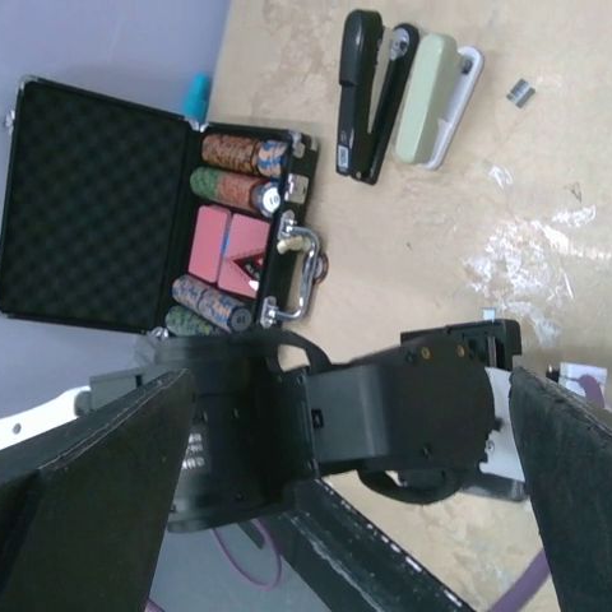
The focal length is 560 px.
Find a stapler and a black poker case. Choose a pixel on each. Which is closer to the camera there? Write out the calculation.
Stapler: at (448, 66), depth ~ 44.4 cm
Black poker case: at (103, 204), depth ~ 71.6 cm
Depths: 44.4 < 71.6
Closer to the camera: stapler
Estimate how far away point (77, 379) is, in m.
0.861
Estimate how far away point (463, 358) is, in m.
0.236
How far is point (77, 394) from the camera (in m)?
0.248
